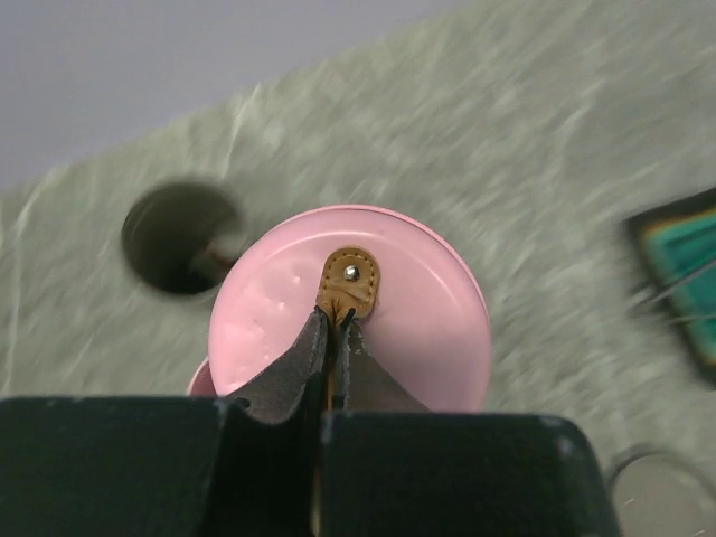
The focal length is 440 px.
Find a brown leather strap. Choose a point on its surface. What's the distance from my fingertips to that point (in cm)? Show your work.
Where the fingertips would meet: pixel (339, 323), depth: about 14.9 cm
Brown leather strap: pixel (351, 274), depth: about 14.9 cm
Forward = object depth - fingertip depth = 14.9 - 14.9 = 0.0 cm
Right of the fingertips: about 0.4 cm
Down from the fingertips: about -1.7 cm
Total distance = sqrt(forward^2 + right^2 + down^2) = sqrt(0.0^2 + 0.4^2 + (-1.7)^2) = 1.7 cm
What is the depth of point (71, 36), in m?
0.401
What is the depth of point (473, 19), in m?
0.606
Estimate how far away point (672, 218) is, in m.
0.515
